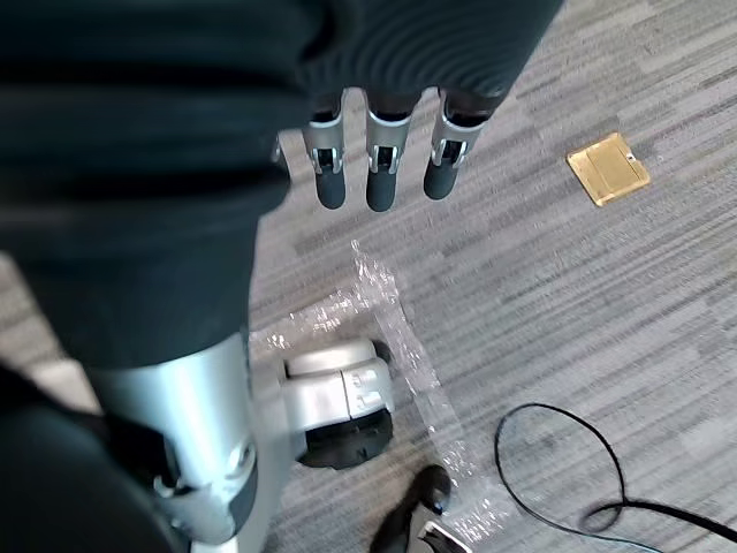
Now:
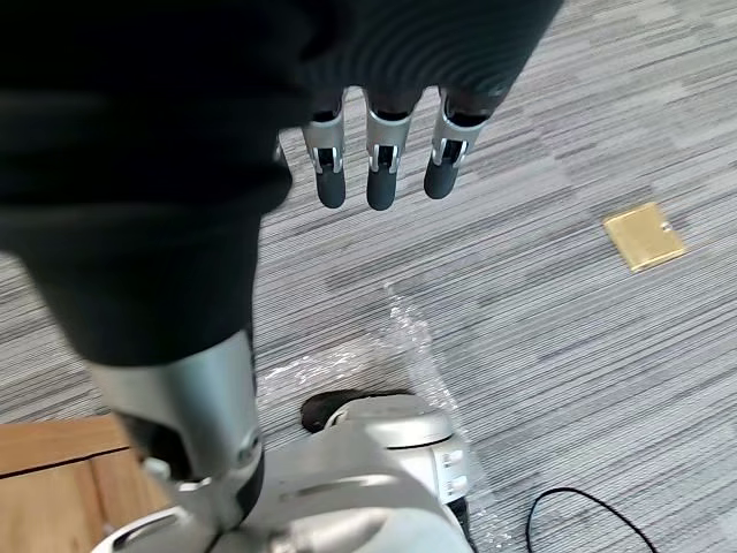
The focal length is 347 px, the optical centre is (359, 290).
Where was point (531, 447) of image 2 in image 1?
[497, 383]
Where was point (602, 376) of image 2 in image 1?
[566, 311]
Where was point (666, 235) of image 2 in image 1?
[630, 166]
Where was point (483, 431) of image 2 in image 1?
[450, 372]
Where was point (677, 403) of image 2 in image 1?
[639, 332]
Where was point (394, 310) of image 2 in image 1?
[362, 267]
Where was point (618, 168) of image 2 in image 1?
[582, 100]
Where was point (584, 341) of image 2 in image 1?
[547, 280]
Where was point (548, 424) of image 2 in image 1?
[513, 360]
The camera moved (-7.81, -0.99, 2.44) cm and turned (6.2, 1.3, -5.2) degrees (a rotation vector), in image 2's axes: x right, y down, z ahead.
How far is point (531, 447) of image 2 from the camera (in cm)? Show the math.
In image 1: (497, 383)
Lens distortion: small
Without the rotation = (497, 383) rotated by (-6.2, -1.3, 5.2) degrees = (482, 436)
Shift in x = 482 - 531 = -49 px
Pixels from centre = 482 - 359 = 123 px
Depth = (focal length × move right - pixels from centre × move ahead) / shift = (347 × (-7.81) - 123 × 2.44) / (-49) = (-2710.07 - 300.12) / (-49) = -3010.19 / (-49) = 61.4 cm
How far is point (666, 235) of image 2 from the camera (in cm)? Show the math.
In image 1: (630, 166)
Lens distortion: small
Without the rotation = (630, 166) rotated by (-6.2, -1.3, 5.2) degrees = (618, 232)
Shift in x = 618 - 666 = -48 px
Pixels from centre = 618 - 359 = 259 px
Depth = (focal length × move right - pixels from centre × move ahead) / shift = (347 × (-7.81) - 259 × 2.44) / (-48) = (-2710.07 - 631.96) / (-48) = -3342.03 / (-48) = 69.6 cm
